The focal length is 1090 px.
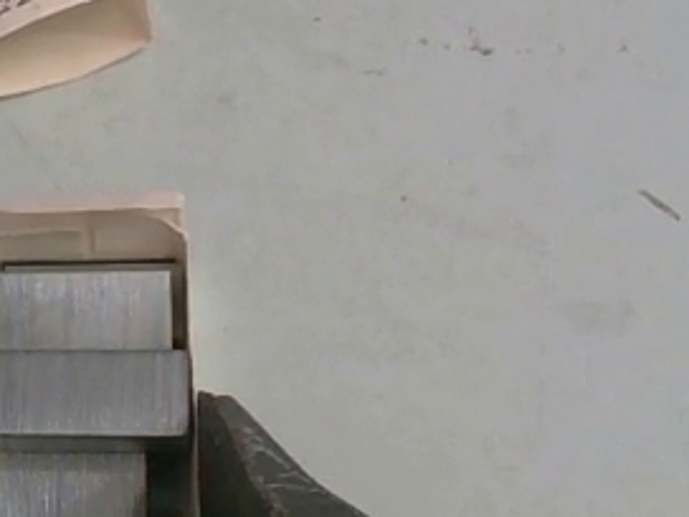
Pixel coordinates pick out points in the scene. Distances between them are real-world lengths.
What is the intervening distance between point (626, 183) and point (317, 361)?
0.189ft

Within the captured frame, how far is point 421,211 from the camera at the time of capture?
0.576ft

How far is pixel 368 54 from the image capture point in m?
0.190

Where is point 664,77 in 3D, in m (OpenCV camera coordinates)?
(0.050, -0.029, 0.194)

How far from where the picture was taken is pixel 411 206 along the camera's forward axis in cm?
17.6

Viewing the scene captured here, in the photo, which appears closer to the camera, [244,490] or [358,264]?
[244,490]

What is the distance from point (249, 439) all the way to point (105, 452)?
0.029 meters

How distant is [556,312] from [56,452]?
0.249ft

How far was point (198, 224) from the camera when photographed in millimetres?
170

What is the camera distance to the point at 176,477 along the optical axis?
5.64 inches

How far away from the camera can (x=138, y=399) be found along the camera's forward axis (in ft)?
0.462

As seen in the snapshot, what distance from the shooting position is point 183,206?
0.154 metres

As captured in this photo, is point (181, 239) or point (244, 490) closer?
point (244, 490)

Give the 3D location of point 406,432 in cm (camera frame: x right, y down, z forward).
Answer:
(0.8, 2.4, 15.7)

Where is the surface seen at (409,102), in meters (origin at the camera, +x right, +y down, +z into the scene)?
(0.009, -0.025, 0.185)

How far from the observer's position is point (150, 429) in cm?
13.9

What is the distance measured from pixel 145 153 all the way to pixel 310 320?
0.039 m

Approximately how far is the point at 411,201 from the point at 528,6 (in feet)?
0.149

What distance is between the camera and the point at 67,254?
15.1cm

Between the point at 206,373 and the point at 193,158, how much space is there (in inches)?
1.49
